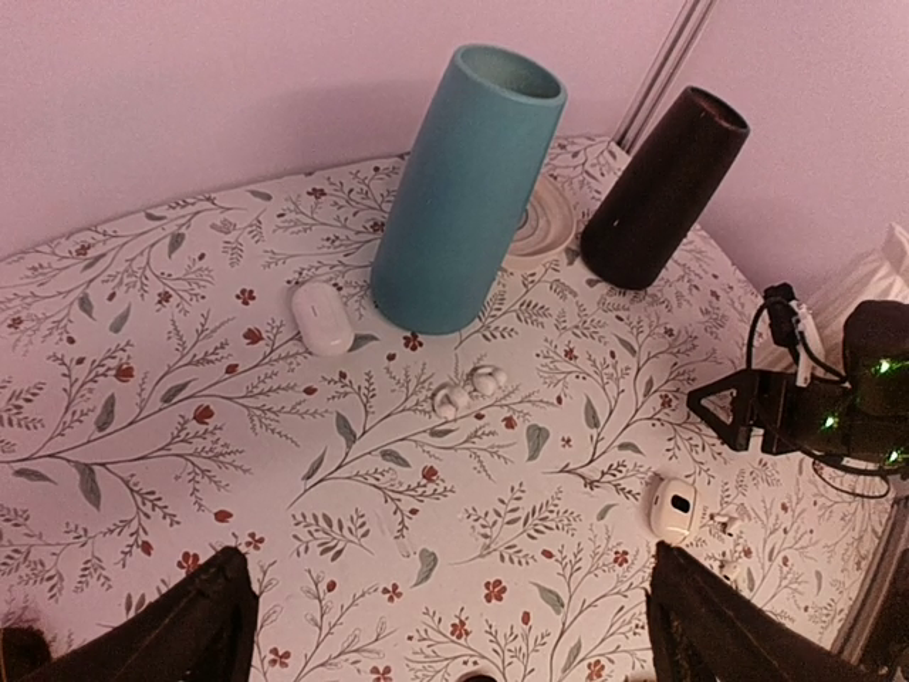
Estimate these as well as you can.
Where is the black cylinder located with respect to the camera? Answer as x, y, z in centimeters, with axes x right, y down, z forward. (18.6, -11.8, 41.3)
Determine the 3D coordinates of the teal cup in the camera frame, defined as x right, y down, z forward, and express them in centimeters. (2.2, -11.4, 24.2)
